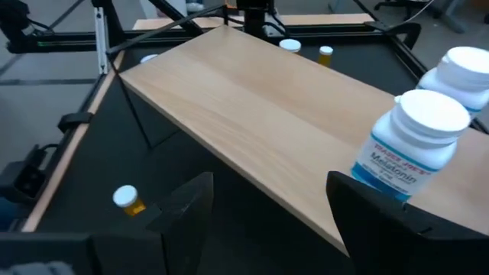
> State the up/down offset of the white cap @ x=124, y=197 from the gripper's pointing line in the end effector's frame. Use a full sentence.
The vertical component of the white cap @ x=124, y=197's offset from the gripper axis, in the wrist image, is 116 mm down.
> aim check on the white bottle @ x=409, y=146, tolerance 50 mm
no
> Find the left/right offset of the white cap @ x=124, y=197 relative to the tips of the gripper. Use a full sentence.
Measured left/right from the fingertips, the white cap @ x=124, y=197 sits 157 mm to the left.
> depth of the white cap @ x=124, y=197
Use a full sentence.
The camera sees the white cap @ x=124, y=197 at a depth of 299 mm.
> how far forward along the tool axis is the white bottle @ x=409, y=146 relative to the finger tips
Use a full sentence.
Projected onto the approach axis, the distance from the fingertips to the white bottle @ x=409, y=146 comes to 51 mm.
